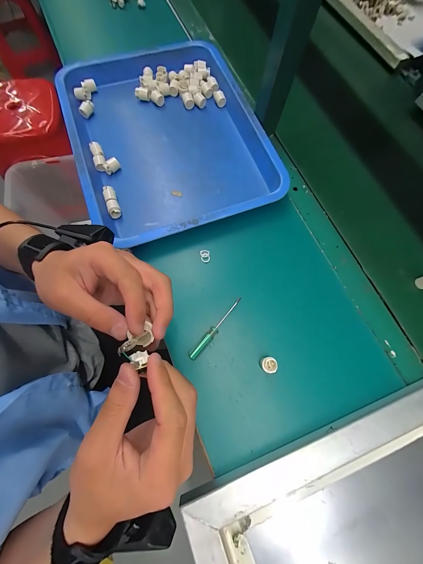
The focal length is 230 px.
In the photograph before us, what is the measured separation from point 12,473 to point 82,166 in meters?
0.423

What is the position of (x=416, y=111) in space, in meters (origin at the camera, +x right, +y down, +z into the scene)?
(0.485, -0.405, 0.534)

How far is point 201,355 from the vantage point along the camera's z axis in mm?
338

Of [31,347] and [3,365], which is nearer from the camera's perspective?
[3,365]

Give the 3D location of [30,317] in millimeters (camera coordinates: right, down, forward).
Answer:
(-239, 47, 297)

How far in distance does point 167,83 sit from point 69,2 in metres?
0.607

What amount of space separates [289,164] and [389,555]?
0.601 metres

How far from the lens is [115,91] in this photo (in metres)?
0.490

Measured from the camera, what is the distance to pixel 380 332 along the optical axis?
356 millimetres

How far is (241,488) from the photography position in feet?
0.898

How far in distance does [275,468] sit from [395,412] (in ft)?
0.584

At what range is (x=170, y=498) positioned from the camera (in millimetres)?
140

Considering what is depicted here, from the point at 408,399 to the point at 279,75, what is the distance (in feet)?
1.703

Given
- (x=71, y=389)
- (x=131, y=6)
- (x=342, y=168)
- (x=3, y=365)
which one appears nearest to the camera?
(x=3, y=365)

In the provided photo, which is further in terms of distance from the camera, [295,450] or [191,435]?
[295,450]

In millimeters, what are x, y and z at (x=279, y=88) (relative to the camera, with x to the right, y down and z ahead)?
(116, -331, 386)

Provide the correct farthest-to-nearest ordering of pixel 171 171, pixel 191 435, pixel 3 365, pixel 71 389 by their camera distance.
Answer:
pixel 171 171 > pixel 71 389 > pixel 3 365 > pixel 191 435

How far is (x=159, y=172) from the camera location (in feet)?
1.413

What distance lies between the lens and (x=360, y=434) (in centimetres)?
29.5

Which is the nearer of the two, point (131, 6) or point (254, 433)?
point (254, 433)

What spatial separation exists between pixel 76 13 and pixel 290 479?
1.284m

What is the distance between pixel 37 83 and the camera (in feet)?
2.873

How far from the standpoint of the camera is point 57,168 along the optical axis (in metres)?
0.878
